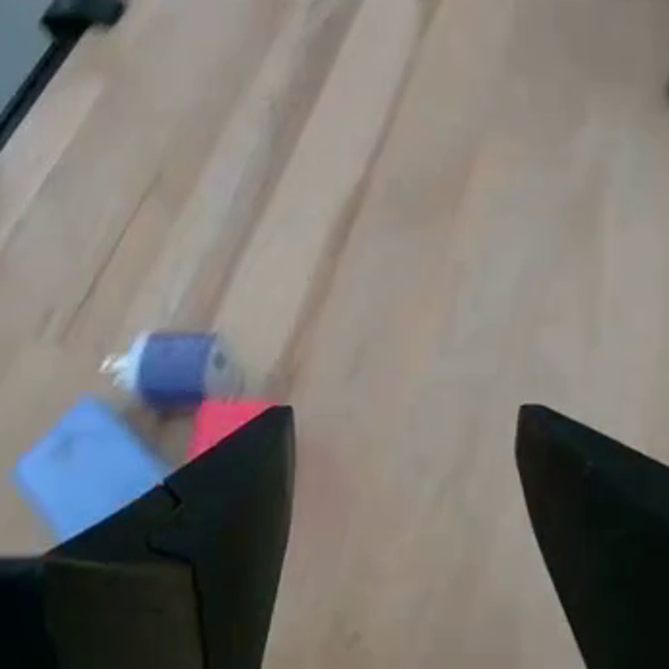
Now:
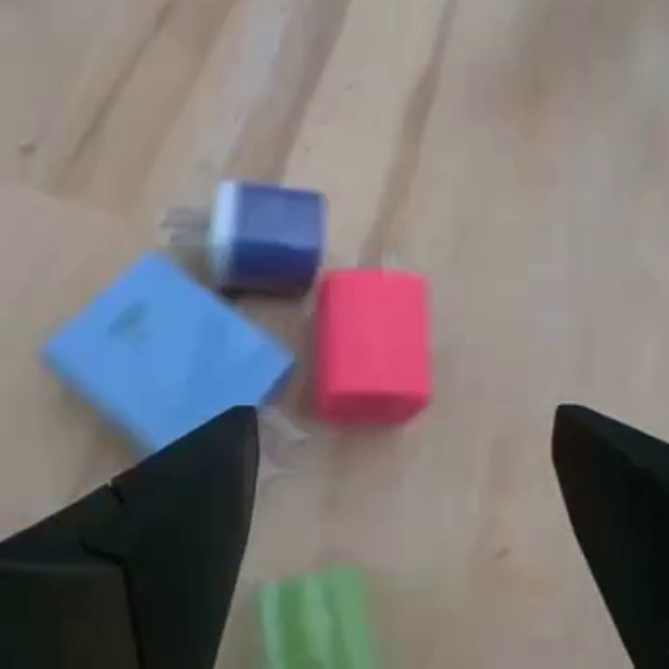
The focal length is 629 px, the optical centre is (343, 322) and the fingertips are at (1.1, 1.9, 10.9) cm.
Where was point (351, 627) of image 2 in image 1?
out of view
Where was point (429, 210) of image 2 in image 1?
[337, 325]
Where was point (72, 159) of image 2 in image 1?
[74, 318]
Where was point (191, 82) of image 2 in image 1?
[163, 240]
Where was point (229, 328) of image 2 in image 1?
[127, 452]
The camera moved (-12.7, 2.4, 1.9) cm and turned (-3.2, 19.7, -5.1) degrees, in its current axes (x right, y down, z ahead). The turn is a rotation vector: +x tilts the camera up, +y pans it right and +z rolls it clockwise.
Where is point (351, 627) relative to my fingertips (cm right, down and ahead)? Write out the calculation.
Same point in image 1: out of view, so can't triangulate
Estimated depth ≈ 15.2 cm
Right of the camera = (x − centre x) × depth / focal length = (351 − 343) × 15.2 / 629 = 0.2 cm
Down from the camera = (y − centre y) × depth / focal length = (627 − 322) × 15.2 / 629 = 7.4 cm
Offset = (right, down, depth) − fingertips = (0.2, 7.4, 15.2) − (1.1, 1.9, 10.9) = (-0.9, 5.5, 4.3) cm
Is that point where the fingertips would close? no
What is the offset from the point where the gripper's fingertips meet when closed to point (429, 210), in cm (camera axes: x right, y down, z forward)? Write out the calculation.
Same point in image 1: (337, 325)
Lens distortion: small
Without the rotation = (337, 325) rotated by (3.2, -19.7, 5.1) degrees = (112, 278)
Disparity in x = 112 − 429 = -317 px
Pixels from centre = 112 − 343 = -231 px
Depth = (focal length × move right − pixels from centre × move ahead) / disparity = (629 × (-12.7) − (-231) × 1.9) / (-317) = (-7988.3 − (-438.9)) / (-317) = -7549.4 / (-317) = 23.8 cm
Right of the camera = (x − centre x) × depth / focal length = (429 − 343) × 23.8 / 629 = 3.3 cm
Down from the camera = (y − centre y) × depth / focal length = (210 − 322) × 23.8 / 629 = -4.2 cm
Offset = (right, down, depth) − fingertips = (3.3, -4.2, 23.8) − (1.1, 1.9, 10.9) = (2.2, -6.1, 12.9) cm
Is that point where the fingertips would close? no
